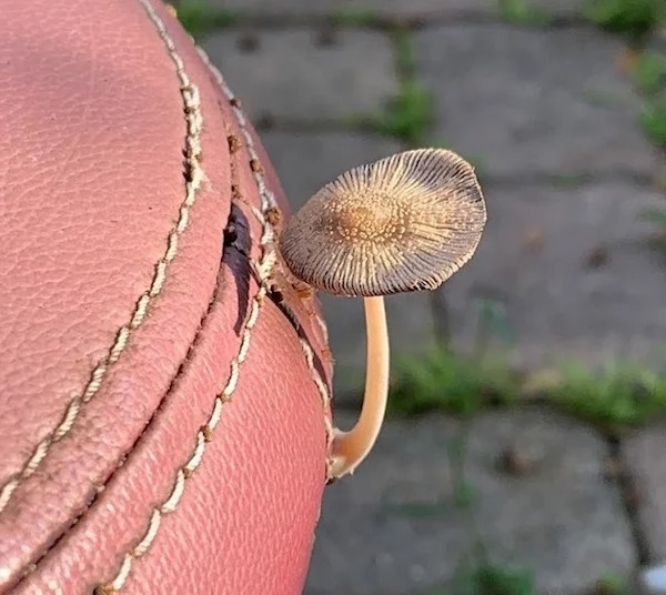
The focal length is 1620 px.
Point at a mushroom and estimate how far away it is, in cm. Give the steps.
Position in the image: (384, 253)
Opposite edges: (331, 475), (417, 149)
Apparent size = √((417 - 331)² + (475 - 149)²) = 337 px
True size ≈ 5.5 cm
Depth = focal length · true size / apparent size = 1620 · 5.5 / 337 = 26.4 cm
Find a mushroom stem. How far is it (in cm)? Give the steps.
Position in the image: (371, 397)
Opposite edges: (351, 471), (382, 298)
Apparent size = √((382 - 351)² + (471 - 298)²) = 176 px
True size ≈ 3.1 cm
Depth = focal length · true size / apparent size = 1620 · 3.1 / 176 = 28.5 cm
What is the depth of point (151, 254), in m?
0.245
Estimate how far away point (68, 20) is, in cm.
27.3
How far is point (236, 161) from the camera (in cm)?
27.1
